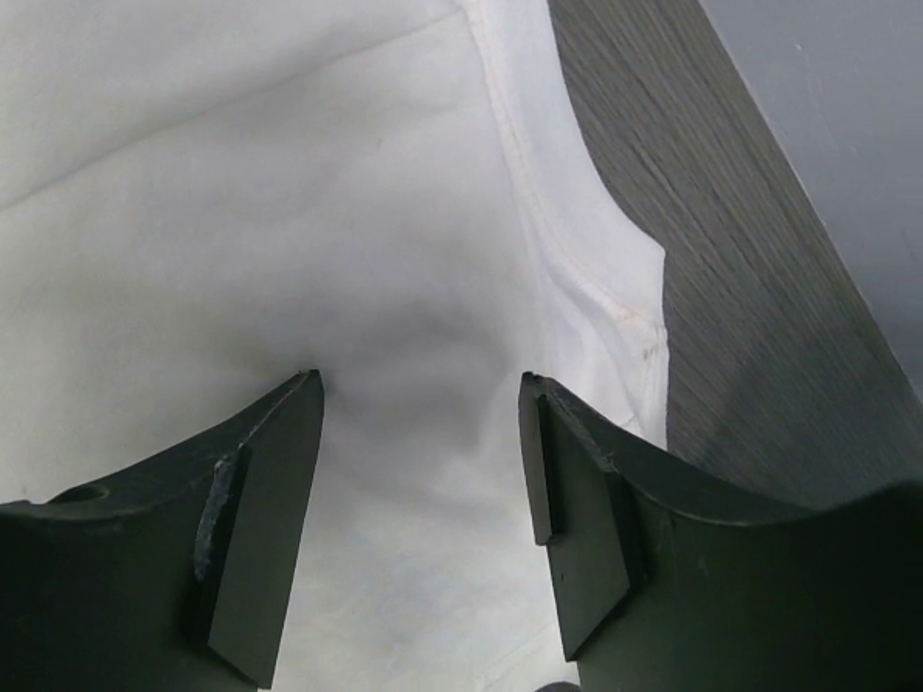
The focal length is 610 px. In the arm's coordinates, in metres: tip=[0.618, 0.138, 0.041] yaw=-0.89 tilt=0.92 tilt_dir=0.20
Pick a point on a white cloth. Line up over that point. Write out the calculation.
White cloth: pixel (225, 171)
Where the gripper would land: (393, 384)
Offset right in the image ~ -0.042 m
Offset up in the image ~ 0.052 m
Image right, in the arm's axes = (cos(yaw), sin(yaw)) = (cos(-0.89), sin(-0.89)) = (0.629, -0.777)
Image up, in the arm's axes = (-sin(yaw), cos(yaw)) = (0.777, 0.629)
Move = offset right * image right + offset up * image up = -0.042 * (0.629, -0.777) + 0.052 * (0.777, 0.629) = (0.014, 0.065) m
Goal = tip + move = (0.618, 0.138) + (0.014, 0.065) = (0.632, 0.203) m
Length of the move = sqrt(0.014**2 + 0.065**2) = 0.066 m
Lined up before moving (within 0.02 m)? 0.066 >= 0.02, so no
